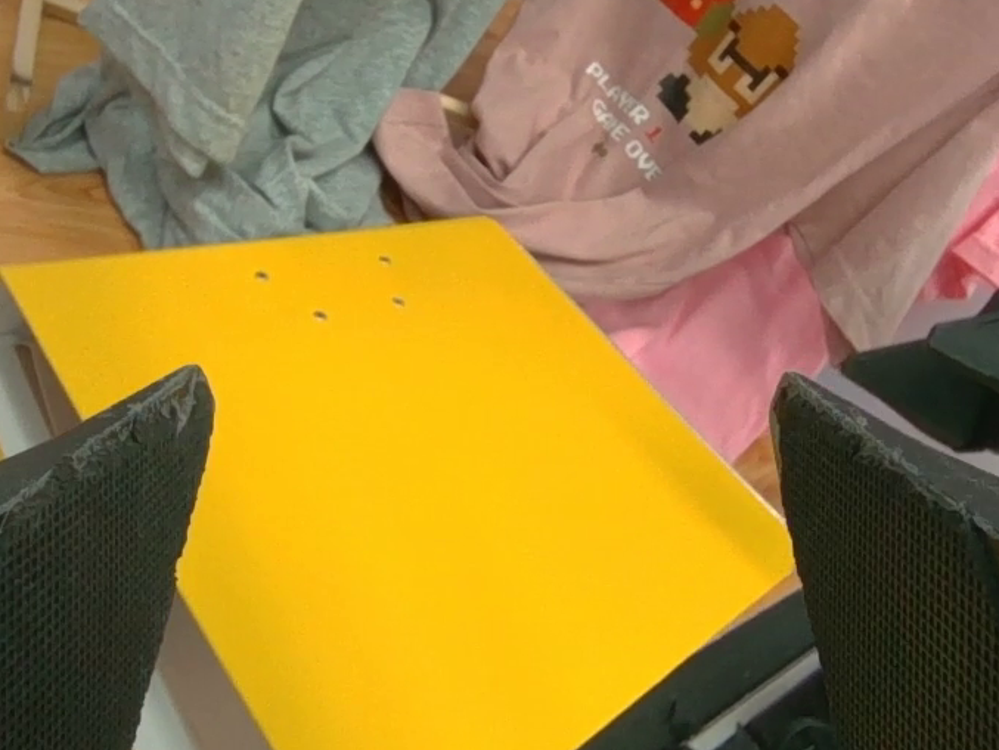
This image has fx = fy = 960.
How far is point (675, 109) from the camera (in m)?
0.745
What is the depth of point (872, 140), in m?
0.643
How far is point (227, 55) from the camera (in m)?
0.470
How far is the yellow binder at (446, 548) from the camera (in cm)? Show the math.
True size: about 27.8 cm
Edge pixels: (184, 249), (602, 726)
Size in pixels = sqrt((602 - 184)^2 + (726 - 249)^2) = 634 px
Depth = focal length * true size / size in pixels = 960 * 27.8 / 634 = 42.1 cm
